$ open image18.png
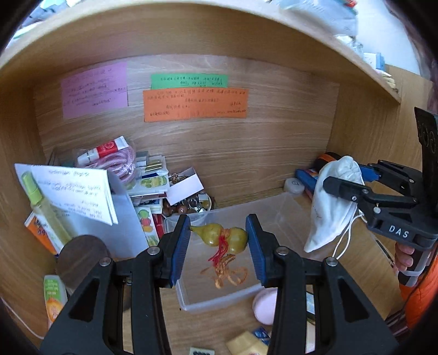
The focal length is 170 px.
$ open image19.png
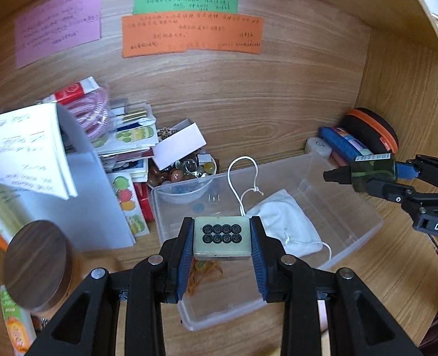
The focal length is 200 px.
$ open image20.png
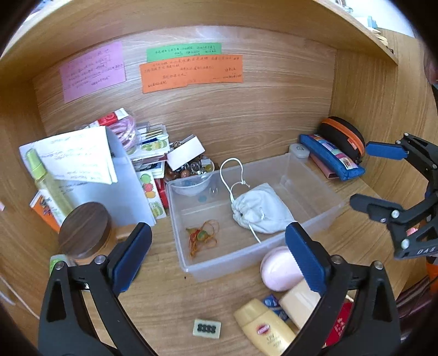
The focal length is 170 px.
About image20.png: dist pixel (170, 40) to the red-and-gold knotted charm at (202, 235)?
35.4 centimeters.
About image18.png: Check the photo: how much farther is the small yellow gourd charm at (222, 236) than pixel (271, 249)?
2.9 centimeters.
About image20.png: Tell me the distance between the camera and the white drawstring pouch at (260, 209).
27.0 centimeters.
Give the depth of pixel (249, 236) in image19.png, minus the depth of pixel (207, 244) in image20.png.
-15.5 centimeters.
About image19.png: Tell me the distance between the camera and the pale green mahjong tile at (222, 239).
10.8 centimeters.
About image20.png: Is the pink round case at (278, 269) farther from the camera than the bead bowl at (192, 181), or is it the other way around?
The bead bowl.
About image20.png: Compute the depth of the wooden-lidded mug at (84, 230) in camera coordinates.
14.8 centimeters.
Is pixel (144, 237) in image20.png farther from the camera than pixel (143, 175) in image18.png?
No.
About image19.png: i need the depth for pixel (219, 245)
10.5 centimeters.
